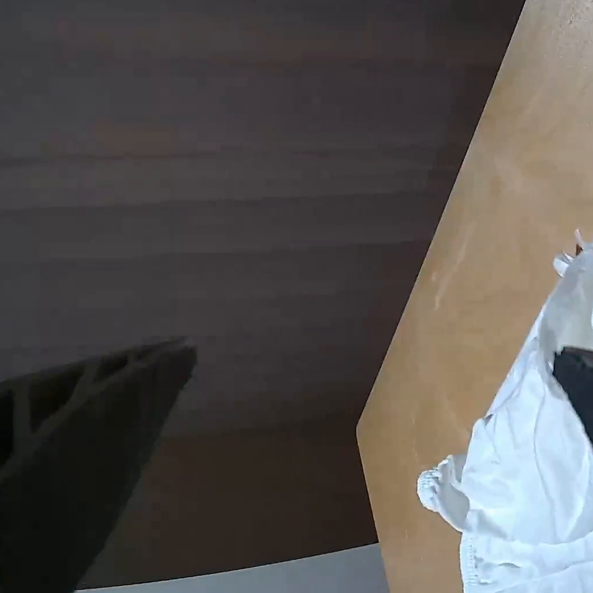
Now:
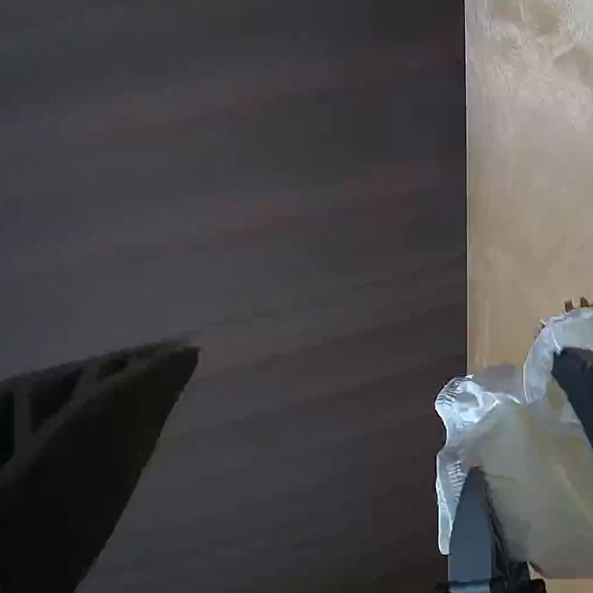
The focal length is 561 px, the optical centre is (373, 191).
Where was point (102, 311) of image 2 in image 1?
[4, 112]
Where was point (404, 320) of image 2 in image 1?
[338, 197]
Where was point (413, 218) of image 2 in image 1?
[378, 92]
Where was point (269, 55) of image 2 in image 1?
out of view
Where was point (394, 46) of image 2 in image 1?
out of view
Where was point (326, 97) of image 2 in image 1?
out of view
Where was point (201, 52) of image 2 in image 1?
out of view
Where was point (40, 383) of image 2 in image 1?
on the gripper
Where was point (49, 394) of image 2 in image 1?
on the gripper
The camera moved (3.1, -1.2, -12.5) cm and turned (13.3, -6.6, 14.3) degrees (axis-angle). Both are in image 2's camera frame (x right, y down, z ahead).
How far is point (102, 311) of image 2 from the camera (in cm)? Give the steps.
Match in image 1: (4, 112)
Lens distortion: too large to triangulate
Depth: about 106.3 cm
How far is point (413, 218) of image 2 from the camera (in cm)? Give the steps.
Match in image 1: (378, 92)
Lens distortion: small
Corrected for the turn = (378, 92) rotated by (-13.3, 6.6, -14.3) degrees = (434, 216)
Disparity in x = 434 - 413 = 21 px
Pixels from centre = 434 - 373 = 61 px
Depth = (focal length * move right - pixels from centre * move ahead) / disparity = (561 * 3.1 - 61 * (-12.5)) / 21 = (1739.1 - (-762.5)) / 21 = 2501.6 / 21 = 119.1 cm
